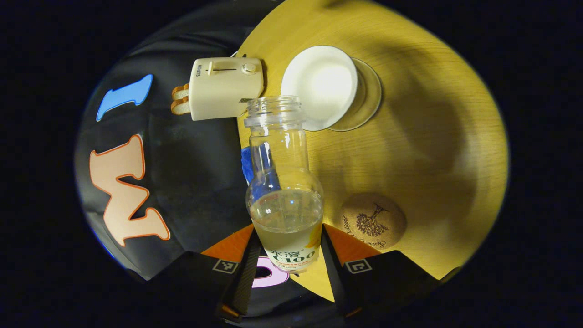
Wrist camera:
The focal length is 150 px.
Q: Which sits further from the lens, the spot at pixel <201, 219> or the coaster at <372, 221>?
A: The spot at pixel <201, 219>
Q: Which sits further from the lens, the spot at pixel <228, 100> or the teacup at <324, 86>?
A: The spot at pixel <228, 100>
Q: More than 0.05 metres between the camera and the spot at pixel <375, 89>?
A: Yes
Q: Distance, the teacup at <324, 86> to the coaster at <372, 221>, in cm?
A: 16.9 centimetres
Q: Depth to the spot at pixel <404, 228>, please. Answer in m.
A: 0.102 metres
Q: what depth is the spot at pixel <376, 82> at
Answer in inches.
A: 3.8 inches
